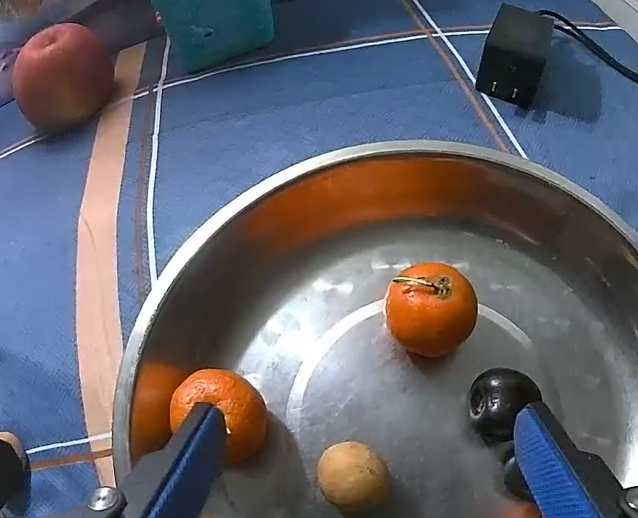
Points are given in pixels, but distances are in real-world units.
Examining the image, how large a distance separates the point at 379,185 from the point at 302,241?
0.139ft

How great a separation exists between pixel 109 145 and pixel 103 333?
12.9 centimetres

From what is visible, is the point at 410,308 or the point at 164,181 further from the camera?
the point at 164,181

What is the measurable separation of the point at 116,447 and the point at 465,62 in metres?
0.293

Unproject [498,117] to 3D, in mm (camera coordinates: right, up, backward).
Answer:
(105, 86, -241)

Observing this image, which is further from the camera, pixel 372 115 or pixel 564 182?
pixel 372 115

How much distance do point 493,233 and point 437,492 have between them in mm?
117

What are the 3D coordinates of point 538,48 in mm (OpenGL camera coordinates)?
(123, 126, -216)

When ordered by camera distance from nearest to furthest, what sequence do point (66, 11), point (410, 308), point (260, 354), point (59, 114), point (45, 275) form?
point (410, 308) → point (260, 354) → point (45, 275) → point (59, 114) → point (66, 11)

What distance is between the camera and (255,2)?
0.261 metres

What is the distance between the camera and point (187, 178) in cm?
23.4

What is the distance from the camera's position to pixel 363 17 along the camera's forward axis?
305mm

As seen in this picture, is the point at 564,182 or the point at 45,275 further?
the point at 45,275

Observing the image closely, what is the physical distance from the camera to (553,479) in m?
0.076

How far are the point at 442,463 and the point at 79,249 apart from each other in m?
0.208

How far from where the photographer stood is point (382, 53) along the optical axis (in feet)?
0.910

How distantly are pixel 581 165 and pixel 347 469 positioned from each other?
0.670 feet

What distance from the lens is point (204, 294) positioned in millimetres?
178

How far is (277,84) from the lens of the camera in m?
0.268

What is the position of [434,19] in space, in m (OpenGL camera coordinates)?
(0.083, 0.185, -0.298)

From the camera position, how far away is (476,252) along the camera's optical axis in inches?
7.69

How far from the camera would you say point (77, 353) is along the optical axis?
191 millimetres

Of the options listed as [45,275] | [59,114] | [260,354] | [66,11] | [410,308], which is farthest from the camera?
[66,11]
